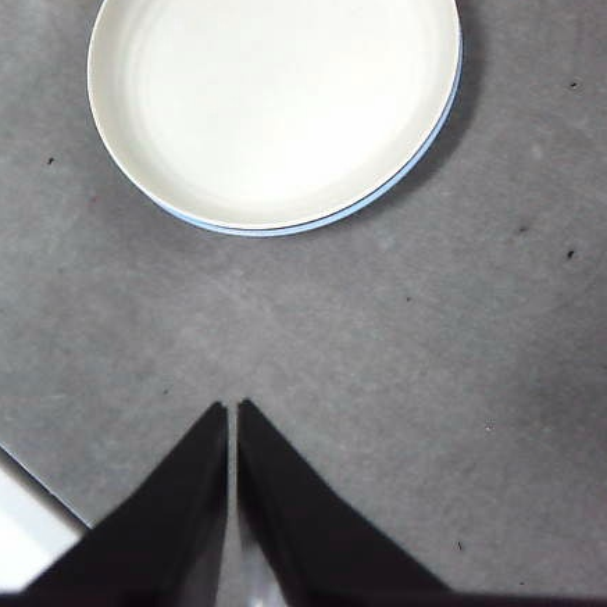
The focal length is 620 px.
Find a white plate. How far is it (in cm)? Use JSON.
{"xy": [271, 78], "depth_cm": 36.5}
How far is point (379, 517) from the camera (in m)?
0.30
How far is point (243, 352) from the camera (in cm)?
33.5
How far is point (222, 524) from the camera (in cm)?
11.1
